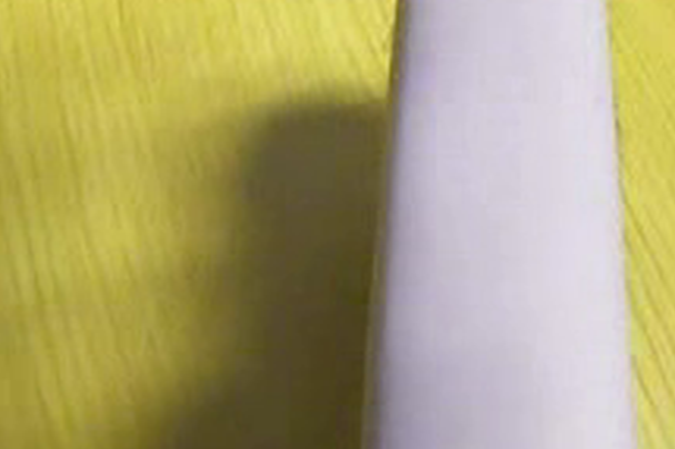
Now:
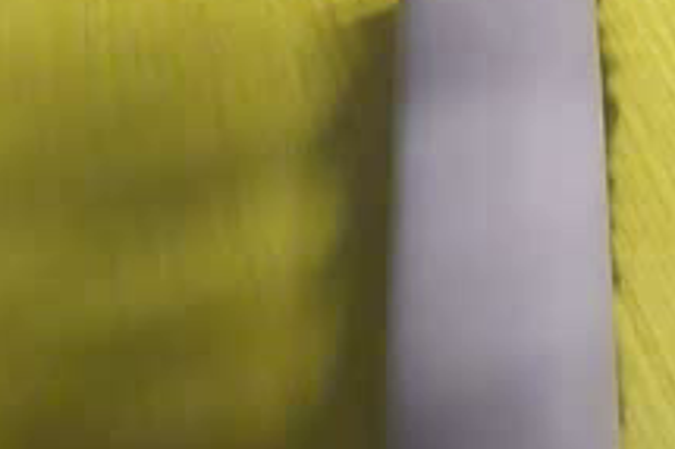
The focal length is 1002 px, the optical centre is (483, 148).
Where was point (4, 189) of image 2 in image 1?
out of view
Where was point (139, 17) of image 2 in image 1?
out of view
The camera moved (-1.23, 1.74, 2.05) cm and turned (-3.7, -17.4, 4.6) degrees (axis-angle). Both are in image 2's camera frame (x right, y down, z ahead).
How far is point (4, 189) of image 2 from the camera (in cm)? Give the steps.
Same point in image 1: out of view, so can't triangulate
Depth ≈ 23.7 cm
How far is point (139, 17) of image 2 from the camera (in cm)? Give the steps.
Same point in image 1: out of view, so can't triangulate
Depth ≈ 25.9 cm
